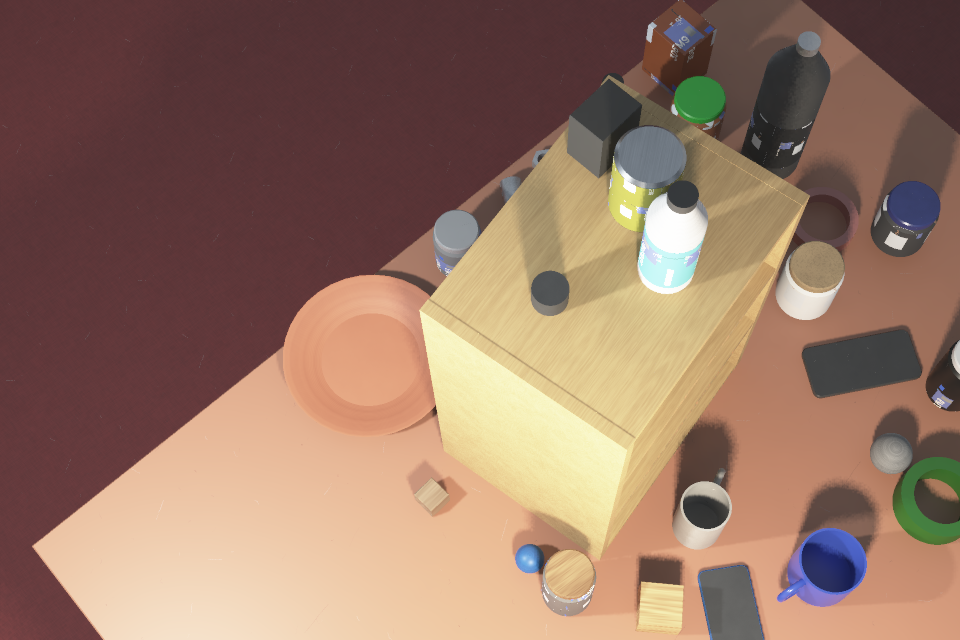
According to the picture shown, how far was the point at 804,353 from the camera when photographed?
1.98 meters

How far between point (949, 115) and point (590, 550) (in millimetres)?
1499

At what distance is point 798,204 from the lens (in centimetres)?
150.5

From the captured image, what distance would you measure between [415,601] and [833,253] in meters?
0.75

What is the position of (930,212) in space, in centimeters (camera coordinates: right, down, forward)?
(63.8, -15.2, 195.5)

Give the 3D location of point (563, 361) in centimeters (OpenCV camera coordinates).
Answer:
(8.7, 4.3, 144.3)

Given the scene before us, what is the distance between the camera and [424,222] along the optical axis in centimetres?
281.5

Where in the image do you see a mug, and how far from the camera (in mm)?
(702, 513), 1900 mm

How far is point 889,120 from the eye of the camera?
2129mm

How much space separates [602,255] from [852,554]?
0.63 metres

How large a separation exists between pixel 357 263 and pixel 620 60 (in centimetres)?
72.1

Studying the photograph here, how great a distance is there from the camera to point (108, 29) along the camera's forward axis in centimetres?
301.3

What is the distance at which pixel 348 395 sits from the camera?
197.9 cm

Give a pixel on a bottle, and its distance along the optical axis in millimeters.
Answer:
(672, 239), 1355 millimeters

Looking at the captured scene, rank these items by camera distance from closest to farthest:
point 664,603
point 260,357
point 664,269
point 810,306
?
point 664,269
point 664,603
point 810,306
point 260,357

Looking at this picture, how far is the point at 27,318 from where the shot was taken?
2.76 meters

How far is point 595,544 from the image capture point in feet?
5.98

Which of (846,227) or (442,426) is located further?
(846,227)

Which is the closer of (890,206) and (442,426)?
(442,426)
